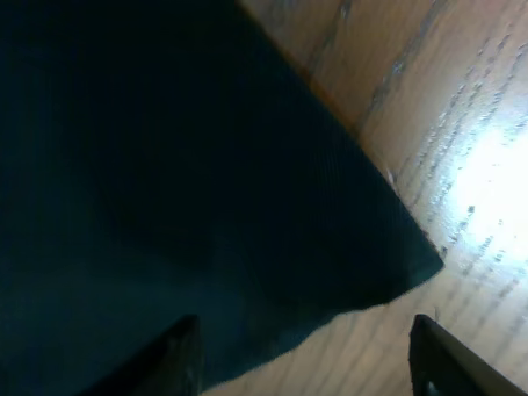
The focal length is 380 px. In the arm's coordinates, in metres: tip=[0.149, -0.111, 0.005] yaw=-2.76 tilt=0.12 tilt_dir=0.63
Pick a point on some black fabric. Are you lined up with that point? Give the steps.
Black fabric: at (163, 192)
Spot straight below the gripper: (312, 295)
Error right in the image ≈ -0.040 m
Error up in the image ≈ 0.031 m
Image right, in the arm's axes = (cos(yaw), sin(yaw)) = (cos(-2.76), sin(-2.76)) = (-0.928, -0.372)
Image up, in the arm's axes = (-sin(yaw), cos(yaw)) = (0.372, -0.928)
Move = error right × image right + error up × image up = -0.040 × (-0.928, -0.372) + 0.031 × (0.372, -0.928) = (0.049, -0.014) m
Target = tip + move = (0.149, -0.111) + (0.049, -0.014) = (0.198, -0.125) m
Distance to move = √(0.049² + (-0.014)²) = 0.051 m
Lined up (within 0.02 m)? 0.051 ≥ 0.02, so no
